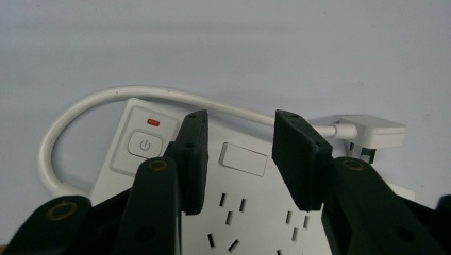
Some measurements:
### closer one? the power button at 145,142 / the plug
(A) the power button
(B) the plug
A

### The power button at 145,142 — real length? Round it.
2 cm.

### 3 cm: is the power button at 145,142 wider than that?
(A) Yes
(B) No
B

